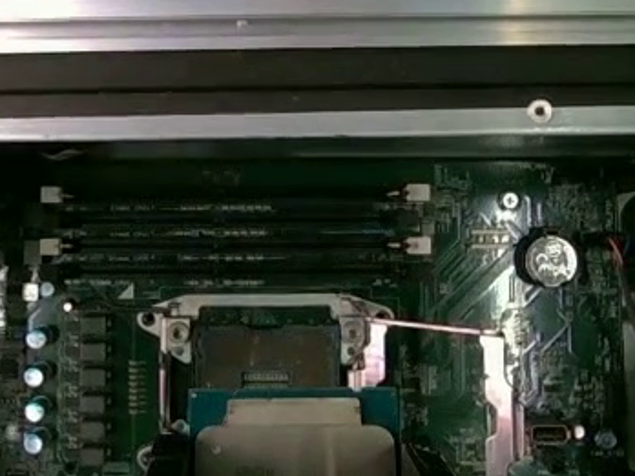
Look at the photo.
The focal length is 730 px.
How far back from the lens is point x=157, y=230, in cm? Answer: Point x=157, y=230 sits about 29.1 cm away.
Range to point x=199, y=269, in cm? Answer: It's about 29.3 cm away.
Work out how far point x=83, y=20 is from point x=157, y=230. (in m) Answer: My estimate is 0.106 m.
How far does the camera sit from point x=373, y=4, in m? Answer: Maybe 0.321 m.
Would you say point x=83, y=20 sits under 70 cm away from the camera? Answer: yes
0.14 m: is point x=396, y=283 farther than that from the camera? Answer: yes
